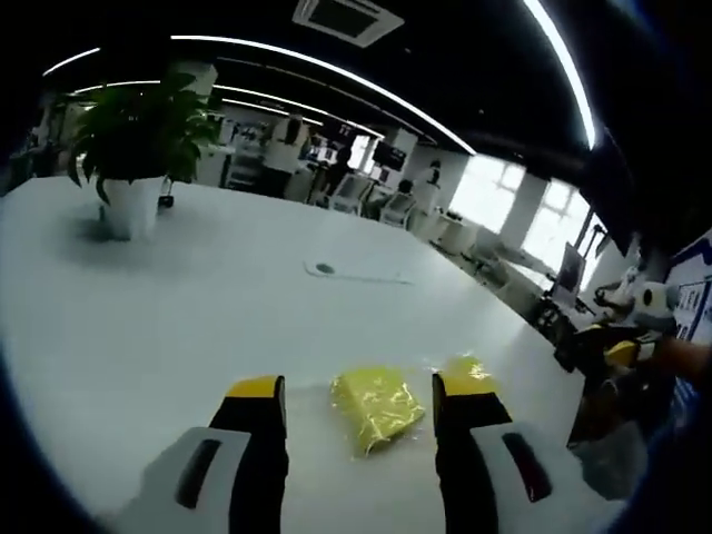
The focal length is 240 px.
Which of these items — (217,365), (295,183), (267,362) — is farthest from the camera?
(295,183)

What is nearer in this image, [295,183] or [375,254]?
[375,254]

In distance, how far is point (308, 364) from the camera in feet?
0.903

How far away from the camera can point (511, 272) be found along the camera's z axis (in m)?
1.986

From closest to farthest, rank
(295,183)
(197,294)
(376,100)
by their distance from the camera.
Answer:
(197,294), (295,183), (376,100)

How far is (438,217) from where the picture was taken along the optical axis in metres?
4.494

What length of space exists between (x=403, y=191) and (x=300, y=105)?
4.474 metres

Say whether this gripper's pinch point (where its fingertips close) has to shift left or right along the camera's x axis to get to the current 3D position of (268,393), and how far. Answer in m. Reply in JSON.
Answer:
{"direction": "left", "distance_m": 0.035}

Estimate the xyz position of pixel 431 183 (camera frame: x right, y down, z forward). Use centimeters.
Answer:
(112.2, -132.7, 346.1)

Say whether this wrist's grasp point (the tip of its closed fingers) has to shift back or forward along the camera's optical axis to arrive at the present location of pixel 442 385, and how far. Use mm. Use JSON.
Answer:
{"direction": "back", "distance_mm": 41}

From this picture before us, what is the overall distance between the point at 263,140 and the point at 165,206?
8.037 feet

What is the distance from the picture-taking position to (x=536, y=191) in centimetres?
390.9

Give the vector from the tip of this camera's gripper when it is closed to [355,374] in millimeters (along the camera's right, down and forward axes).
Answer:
(-3, 66, 114)

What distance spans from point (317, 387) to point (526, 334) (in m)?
0.694

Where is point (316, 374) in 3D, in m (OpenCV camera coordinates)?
(-0.054, 0.133, 0.266)

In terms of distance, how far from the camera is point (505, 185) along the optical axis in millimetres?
4514

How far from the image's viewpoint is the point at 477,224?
5068 mm

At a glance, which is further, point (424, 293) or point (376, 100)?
point (376, 100)

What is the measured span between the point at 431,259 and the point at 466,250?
425.0 centimetres

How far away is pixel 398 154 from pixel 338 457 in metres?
4.064

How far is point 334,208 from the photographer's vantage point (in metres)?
2.733

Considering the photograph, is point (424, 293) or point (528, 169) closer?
point (424, 293)

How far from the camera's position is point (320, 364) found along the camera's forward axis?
0.928 feet

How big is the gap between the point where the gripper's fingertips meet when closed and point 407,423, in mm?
138

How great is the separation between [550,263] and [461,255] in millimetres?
2030

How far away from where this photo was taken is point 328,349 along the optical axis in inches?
12.33

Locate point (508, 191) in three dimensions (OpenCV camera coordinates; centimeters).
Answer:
(342.0, -172.1, 445.0)
